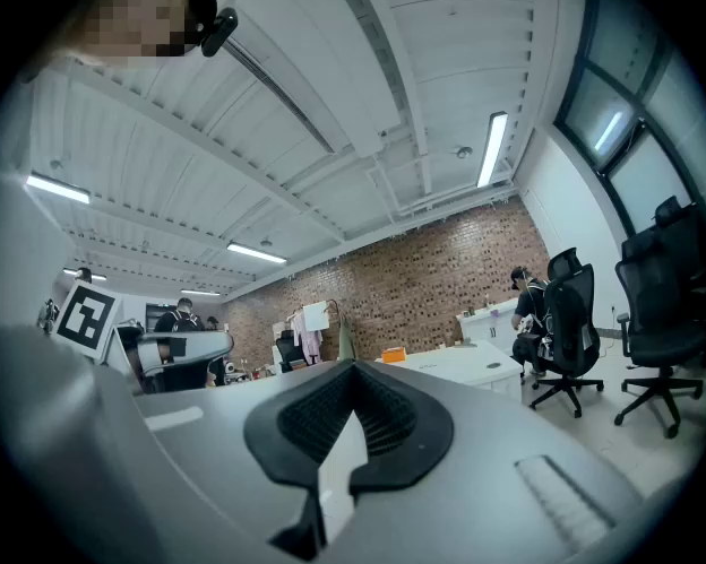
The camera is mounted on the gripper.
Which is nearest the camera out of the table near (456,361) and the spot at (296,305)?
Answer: table near (456,361)
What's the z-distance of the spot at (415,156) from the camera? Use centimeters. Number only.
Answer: 178.7
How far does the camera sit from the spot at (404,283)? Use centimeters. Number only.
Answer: 280.2
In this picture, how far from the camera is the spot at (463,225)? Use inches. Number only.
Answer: 97.0
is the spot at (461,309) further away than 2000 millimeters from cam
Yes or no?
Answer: yes
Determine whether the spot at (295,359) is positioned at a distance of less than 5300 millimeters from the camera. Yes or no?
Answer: yes
